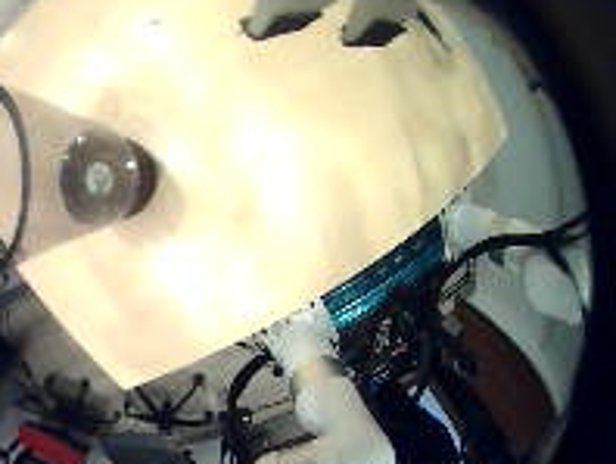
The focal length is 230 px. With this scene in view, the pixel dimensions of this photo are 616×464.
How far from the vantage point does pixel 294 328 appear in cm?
42.8

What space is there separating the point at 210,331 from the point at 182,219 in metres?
0.203

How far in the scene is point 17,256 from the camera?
0.049 m

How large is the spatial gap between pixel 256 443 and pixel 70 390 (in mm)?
1522

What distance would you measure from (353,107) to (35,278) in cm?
62.5

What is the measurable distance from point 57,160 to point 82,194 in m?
0.035

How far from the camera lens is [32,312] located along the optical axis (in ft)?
2.123

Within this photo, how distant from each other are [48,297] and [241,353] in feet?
3.774

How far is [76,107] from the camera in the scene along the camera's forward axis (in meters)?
0.212

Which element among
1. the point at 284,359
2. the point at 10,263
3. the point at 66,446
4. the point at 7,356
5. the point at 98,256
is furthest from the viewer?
the point at 7,356

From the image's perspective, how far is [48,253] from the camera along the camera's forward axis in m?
0.217

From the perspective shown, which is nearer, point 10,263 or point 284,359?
point 10,263

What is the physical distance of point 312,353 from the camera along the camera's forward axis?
1.182ft

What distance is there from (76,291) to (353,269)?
0.491 m

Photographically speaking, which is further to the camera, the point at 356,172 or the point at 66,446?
the point at 66,446

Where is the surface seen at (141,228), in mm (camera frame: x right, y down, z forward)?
(-235, -13, 283)

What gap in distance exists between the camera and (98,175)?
0.381 ft

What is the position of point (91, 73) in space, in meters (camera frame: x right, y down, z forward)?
(-0.267, -0.268, 0.215)

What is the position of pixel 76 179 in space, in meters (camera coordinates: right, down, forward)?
(-0.126, -0.040, 0.089)

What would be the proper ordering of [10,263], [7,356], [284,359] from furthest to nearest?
[7,356]
[284,359]
[10,263]

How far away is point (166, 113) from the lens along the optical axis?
0.273 m

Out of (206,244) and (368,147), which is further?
(368,147)

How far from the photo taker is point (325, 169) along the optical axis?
0.372 meters
